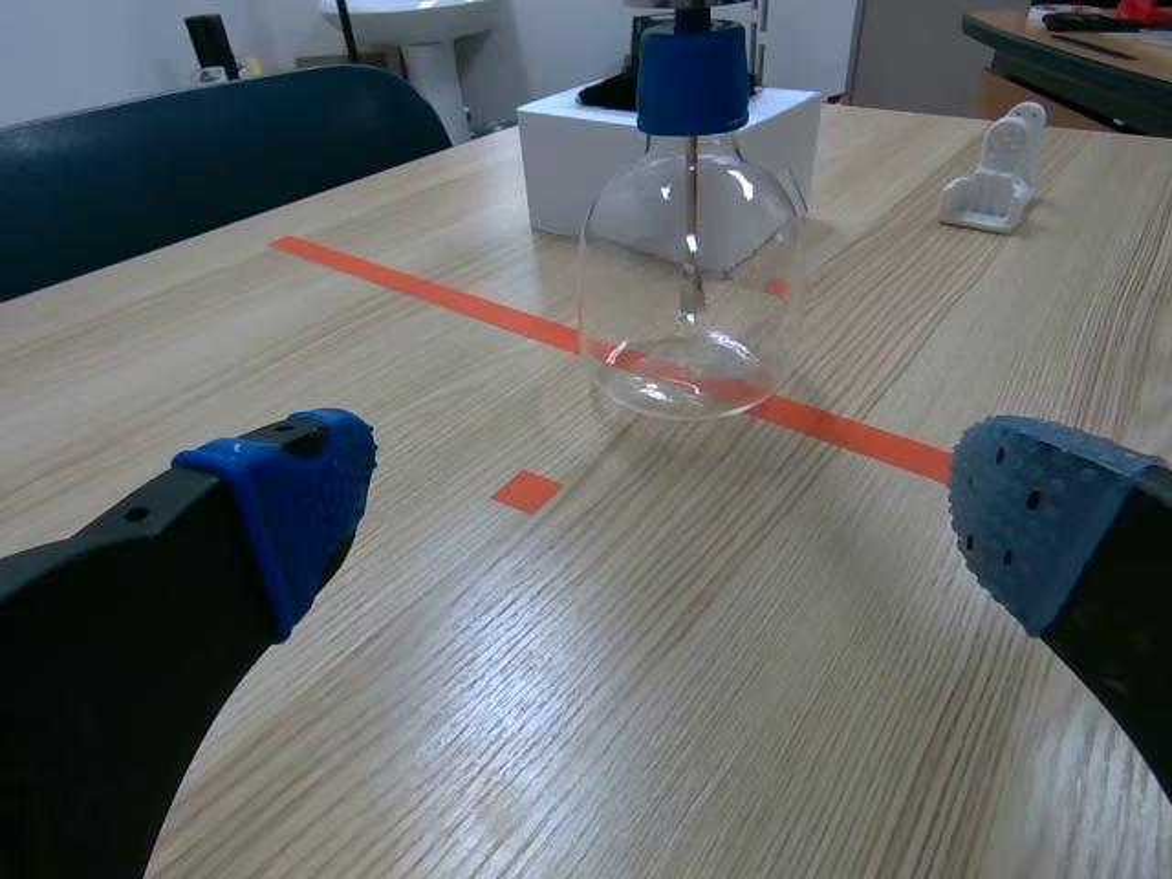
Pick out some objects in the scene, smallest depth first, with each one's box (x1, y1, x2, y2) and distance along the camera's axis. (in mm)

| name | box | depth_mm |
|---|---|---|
| clear glass bottle | [579, 134, 804, 419] | 266 |
| white box | [518, 86, 820, 236] | 442 |
| white plastic bracket | [939, 103, 1046, 234] | 457 |
| dark blue chair | [0, 66, 450, 302] | 511 |

